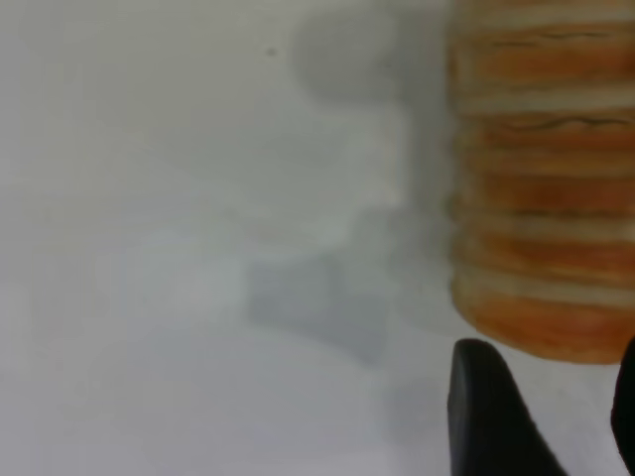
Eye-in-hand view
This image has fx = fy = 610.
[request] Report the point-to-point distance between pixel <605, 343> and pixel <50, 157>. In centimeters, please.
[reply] About 19.1 cm
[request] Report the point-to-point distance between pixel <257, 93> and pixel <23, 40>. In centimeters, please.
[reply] About 8.5 cm
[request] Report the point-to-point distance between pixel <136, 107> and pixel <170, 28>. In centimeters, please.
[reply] About 2.9 cm
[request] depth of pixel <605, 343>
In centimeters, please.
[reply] About 16.1 cm
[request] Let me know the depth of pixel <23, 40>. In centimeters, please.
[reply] About 21.4 cm
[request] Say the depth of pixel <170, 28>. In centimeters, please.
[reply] About 20.5 cm
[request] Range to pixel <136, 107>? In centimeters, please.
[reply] About 21.2 cm
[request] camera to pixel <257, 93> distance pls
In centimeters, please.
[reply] About 20.5 cm
